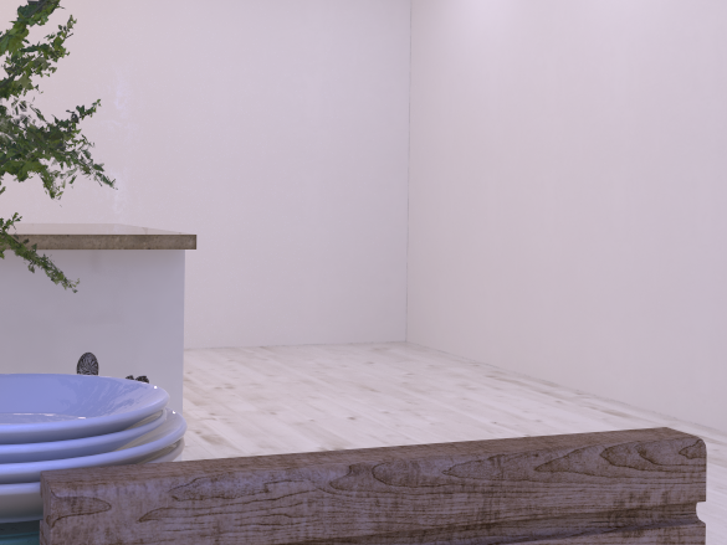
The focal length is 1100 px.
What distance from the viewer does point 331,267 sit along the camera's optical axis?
23.7 ft

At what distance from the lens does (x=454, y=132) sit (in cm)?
684

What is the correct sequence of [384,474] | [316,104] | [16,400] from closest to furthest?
[384,474] → [16,400] → [316,104]

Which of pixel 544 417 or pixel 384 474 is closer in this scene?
pixel 384 474

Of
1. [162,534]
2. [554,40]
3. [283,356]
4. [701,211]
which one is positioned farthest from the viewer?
[283,356]

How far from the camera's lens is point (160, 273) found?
340cm

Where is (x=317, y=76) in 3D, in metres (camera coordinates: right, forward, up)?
(-0.30, 7.09, 1.28)

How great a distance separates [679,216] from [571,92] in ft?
3.39

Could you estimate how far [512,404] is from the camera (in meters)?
5.31

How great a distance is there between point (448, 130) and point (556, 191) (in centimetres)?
124

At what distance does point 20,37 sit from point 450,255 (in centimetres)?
646

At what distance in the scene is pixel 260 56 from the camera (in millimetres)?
6920

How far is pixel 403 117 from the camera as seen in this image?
7.36m

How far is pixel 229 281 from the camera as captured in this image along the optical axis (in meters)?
6.94

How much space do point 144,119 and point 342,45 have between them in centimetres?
142

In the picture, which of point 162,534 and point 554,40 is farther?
point 554,40

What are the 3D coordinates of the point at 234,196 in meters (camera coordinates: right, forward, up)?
(-0.82, 6.91, 0.48)

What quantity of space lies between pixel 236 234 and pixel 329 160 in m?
0.79

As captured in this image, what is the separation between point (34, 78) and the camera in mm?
6347

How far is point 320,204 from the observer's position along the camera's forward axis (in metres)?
7.16

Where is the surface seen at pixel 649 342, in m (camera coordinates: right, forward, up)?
(1.31, 5.22, -0.31)

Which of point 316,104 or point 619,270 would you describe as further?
point 316,104

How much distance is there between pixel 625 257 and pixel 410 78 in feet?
8.27
